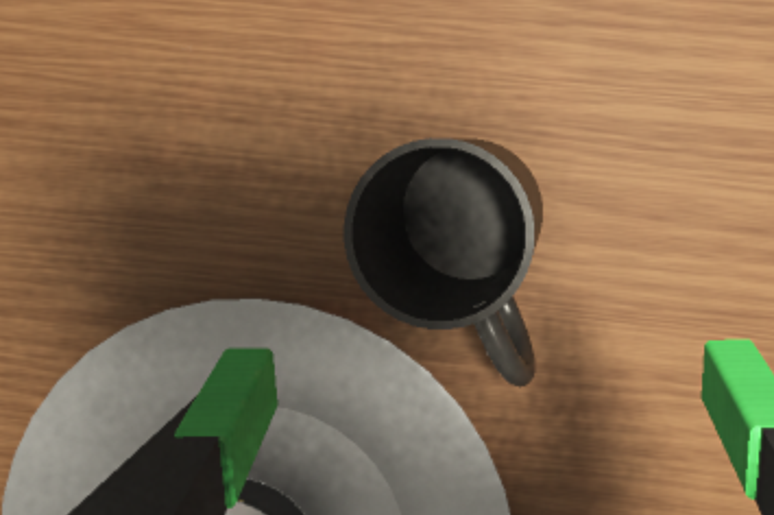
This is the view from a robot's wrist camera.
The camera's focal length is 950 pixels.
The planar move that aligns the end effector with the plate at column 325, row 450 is 3.0 in left and 6.6 in down.
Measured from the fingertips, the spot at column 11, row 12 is 15.3 in away.
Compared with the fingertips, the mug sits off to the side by 0.6 in left.
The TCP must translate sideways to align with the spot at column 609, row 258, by 2.2 in right.
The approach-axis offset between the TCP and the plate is 10.1 in.
